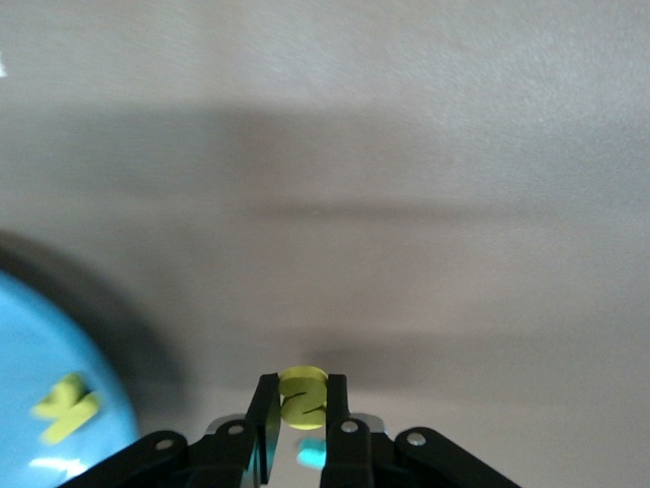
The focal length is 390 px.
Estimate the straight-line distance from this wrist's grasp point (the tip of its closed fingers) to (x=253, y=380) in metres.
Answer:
0.031

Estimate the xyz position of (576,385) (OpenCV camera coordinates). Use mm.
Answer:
(111, 62, 175)

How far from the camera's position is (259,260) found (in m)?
0.164

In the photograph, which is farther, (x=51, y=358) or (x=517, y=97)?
(x=51, y=358)

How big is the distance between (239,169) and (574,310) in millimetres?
149

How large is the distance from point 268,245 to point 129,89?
0.078 meters

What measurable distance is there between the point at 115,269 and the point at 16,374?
7.5cm

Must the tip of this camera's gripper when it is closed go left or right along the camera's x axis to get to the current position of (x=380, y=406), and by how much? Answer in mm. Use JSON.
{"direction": "right", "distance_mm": 35}

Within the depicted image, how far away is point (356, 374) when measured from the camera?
0.588 ft

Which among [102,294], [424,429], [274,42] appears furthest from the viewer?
[102,294]

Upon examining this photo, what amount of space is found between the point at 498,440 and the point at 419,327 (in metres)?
0.073

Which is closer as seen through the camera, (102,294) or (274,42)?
(274,42)

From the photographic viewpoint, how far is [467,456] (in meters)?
0.102

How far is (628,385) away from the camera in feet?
0.569

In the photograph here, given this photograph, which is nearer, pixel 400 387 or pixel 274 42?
pixel 274 42

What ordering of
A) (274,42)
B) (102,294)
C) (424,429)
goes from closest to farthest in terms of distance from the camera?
(424,429)
(274,42)
(102,294)

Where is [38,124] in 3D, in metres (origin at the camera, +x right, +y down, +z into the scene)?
(-0.112, -0.048, 0.151)

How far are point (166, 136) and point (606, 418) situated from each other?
0.745 ft

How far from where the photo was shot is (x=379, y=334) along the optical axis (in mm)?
172

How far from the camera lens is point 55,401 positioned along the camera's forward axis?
0.596 feet

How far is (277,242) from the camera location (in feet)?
0.528

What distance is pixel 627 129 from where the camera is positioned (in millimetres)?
140

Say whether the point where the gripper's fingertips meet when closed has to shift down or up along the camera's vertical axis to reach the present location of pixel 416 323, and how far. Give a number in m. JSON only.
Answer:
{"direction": "up", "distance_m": 0.030}

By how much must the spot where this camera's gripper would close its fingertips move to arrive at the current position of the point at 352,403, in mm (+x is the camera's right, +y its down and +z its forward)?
(22, 10, 20)

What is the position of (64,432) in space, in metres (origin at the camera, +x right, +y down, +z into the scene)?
(-0.125, 0.087, 0.185)

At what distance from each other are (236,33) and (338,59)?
0.122 ft

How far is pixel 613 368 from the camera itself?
171 mm
